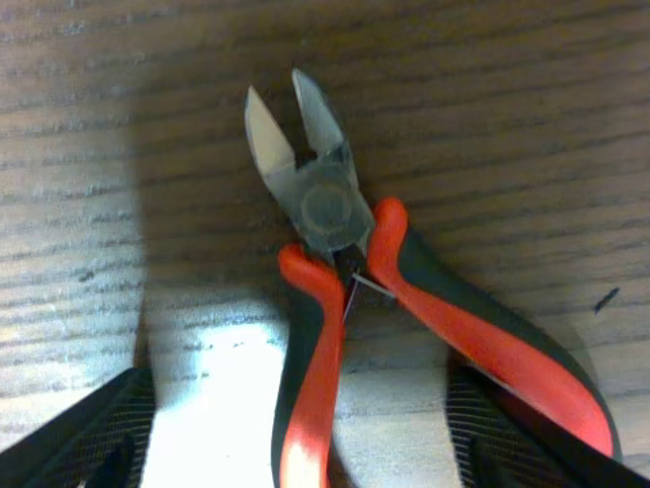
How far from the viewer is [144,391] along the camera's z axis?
0.088 m

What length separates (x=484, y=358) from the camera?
0.270 feet

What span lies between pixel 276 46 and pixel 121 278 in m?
0.053

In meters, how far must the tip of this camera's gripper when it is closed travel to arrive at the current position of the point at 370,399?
0.016

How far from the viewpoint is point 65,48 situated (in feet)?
0.234

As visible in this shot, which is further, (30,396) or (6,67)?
(30,396)

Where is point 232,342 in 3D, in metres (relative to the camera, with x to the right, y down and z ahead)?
(-0.020, 0.021, 0.091)

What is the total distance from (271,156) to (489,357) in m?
0.053

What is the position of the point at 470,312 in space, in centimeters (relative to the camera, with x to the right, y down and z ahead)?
(2.6, 1.2, 8.0)

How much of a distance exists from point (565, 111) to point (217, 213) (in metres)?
0.065

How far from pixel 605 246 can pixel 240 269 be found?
0.071 metres

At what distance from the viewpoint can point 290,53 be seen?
73mm

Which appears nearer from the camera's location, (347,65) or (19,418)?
(347,65)

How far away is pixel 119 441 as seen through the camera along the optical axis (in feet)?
0.250

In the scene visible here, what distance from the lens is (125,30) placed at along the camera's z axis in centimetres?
7.1

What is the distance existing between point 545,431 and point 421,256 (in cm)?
3.4

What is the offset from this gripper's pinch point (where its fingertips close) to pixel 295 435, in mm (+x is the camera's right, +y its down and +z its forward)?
(0, 3, -8)

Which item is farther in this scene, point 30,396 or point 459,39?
point 30,396

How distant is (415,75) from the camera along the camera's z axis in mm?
75

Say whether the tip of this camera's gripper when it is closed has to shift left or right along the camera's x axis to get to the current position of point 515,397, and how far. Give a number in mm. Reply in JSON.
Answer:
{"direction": "right", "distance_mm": 41}

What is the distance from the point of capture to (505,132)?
0.079 m

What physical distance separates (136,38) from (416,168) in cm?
5.3

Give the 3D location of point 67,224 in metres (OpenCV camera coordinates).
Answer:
(-0.050, -0.004, 0.082)

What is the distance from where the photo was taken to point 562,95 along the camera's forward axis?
0.077 m
